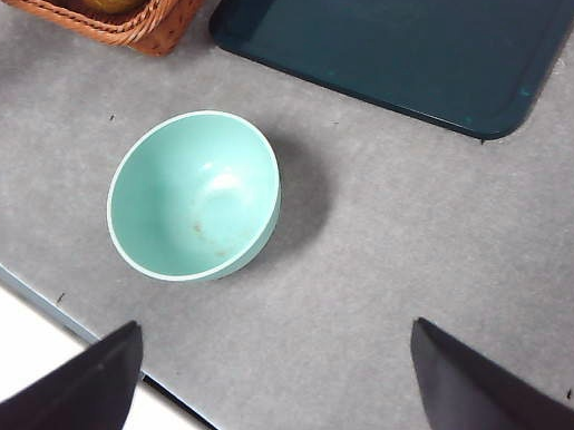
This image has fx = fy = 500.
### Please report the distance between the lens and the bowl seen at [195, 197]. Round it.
0.38 m

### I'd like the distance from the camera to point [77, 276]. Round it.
0.39 m

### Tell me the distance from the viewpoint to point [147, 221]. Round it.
0.35 m

